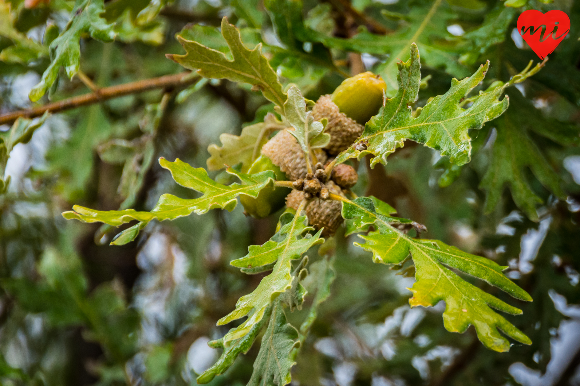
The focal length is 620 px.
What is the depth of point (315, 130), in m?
0.180
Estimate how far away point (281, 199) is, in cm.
19.9
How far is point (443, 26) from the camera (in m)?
0.248
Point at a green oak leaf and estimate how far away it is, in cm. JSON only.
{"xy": [181, 204], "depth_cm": 17.4}
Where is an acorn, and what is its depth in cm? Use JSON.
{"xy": [349, 109], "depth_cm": 19.8}
